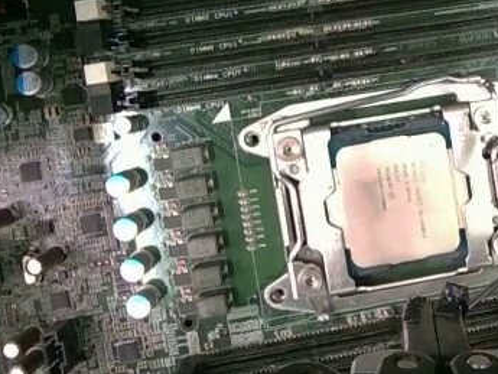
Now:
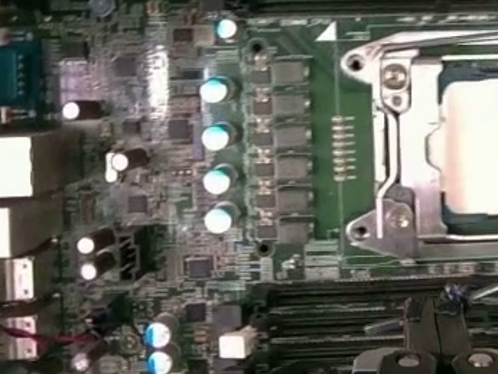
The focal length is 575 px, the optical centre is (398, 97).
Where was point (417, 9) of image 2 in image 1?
[303, 81]
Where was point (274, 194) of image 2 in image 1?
[191, 272]
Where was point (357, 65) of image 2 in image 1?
[254, 140]
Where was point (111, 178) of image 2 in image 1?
[30, 280]
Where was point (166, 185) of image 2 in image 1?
[86, 277]
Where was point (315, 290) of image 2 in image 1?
[241, 356]
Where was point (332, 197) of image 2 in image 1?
[246, 266]
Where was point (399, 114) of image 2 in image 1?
[298, 182]
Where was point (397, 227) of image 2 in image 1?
[309, 287]
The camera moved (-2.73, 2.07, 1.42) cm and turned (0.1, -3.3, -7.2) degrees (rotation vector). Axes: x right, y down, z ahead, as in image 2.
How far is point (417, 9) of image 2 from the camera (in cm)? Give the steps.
Match in image 1: (303, 81)
Lens distortion: small
Corrected for the turn = (303, 81) rotated by (-0.1, 3.3, 7.2) degrees = (339, 72)
Parallax in x = 339 - 417 = -78 px
Pixels from centre = 339 - 398 = -59 px
Depth = (focal length * move right - pixels from centre * move ahead) / parallax = (575 * (-2.73) - (-59) * 1.42) / (-78) = (-1569.75 - (-83.78)) / (-78) = -1485.97 / (-78) = 19.1 cm
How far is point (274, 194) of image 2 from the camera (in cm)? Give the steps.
Match in image 1: (191, 272)
Lens distortion: small
Corrected for the turn = (191, 272) rotated by (-0.1, 3.3, 7.2) degrees = (208, 245)
Parallax in x = 208 - 274 = -66 px
Pixels from centre = 208 - 398 = -190 px
Depth = (focal length * move right - pixels from centre * move ahead) / parallax = (575 * (-2.73) - (-190) * 1.42) / (-66) = (-1569.75 - (-269.8)) / (-66) = -1299.95 / (-66) = 19.7 cm
